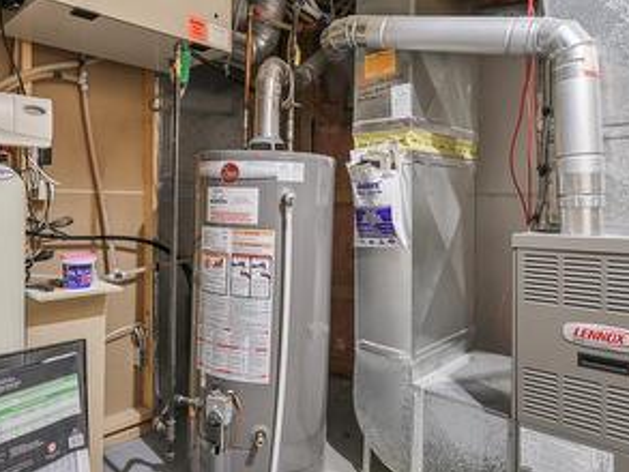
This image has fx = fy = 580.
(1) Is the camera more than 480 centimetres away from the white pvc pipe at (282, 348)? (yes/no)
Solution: no
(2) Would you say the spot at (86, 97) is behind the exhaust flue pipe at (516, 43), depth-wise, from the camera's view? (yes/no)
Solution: yes
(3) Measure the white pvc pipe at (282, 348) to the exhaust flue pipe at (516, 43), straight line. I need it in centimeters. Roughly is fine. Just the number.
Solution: 143
